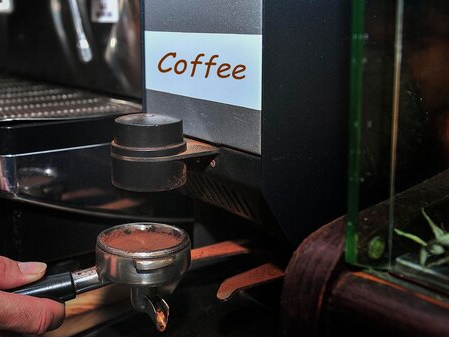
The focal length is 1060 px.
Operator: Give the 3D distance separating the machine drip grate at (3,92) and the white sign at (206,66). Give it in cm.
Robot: Approx. 48.7 cm.
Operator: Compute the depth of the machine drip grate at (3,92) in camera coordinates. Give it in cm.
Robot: Approx. 136.7 cm.
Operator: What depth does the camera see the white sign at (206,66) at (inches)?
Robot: Approx. 37.0 in.
